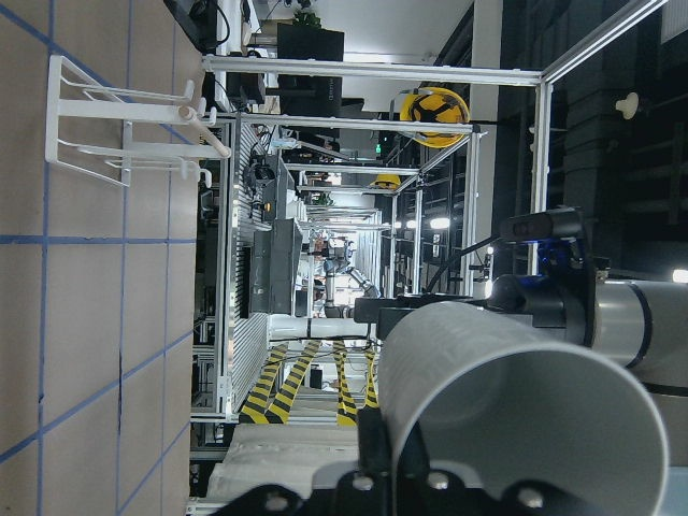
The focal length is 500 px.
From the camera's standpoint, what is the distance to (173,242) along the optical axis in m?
1.132

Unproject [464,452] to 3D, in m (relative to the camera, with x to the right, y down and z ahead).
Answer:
(0.047, 0.077, 0.200)

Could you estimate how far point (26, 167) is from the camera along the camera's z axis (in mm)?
567

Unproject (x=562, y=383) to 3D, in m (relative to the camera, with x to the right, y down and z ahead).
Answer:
(0.076, 0.043, 0.176)

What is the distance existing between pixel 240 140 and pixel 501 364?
1823 mm

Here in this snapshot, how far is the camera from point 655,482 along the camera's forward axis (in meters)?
0.139

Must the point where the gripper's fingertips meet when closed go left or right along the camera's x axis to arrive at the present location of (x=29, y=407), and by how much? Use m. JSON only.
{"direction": "left", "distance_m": 0.391}

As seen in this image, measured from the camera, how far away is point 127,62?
0.833 m

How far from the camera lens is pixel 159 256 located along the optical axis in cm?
104.2

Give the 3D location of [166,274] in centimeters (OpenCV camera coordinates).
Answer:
(-39.4, 3.2, 108.8)

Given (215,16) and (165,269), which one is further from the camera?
(215,16)

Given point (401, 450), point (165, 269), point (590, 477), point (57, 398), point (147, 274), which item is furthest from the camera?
point (165, 269)

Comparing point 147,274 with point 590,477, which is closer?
point 590,477

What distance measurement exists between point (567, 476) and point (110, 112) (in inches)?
24.57

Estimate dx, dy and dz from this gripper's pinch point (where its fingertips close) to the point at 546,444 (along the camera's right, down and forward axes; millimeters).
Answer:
(61, 10, 22)

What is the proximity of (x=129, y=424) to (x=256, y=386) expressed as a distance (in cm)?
144.5

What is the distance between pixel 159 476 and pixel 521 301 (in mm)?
995

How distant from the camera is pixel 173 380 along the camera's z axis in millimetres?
1175

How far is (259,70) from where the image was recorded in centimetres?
130.5

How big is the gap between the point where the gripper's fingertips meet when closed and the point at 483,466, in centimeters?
5.7

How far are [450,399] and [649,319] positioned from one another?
29.9cm

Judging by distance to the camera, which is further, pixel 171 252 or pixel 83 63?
pixel 171 252

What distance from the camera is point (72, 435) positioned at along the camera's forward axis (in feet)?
2.293

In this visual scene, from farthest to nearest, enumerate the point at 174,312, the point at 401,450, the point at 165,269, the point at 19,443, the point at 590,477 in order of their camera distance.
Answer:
the point at 174,312, the point at 165,269, the point at 19,443, the point at 590,477, the point at 401,450

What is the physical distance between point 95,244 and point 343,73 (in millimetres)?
815

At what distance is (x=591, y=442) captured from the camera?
0.534 feet

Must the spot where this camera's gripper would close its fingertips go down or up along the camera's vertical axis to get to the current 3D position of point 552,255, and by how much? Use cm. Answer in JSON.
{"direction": "up", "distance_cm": 6.1}
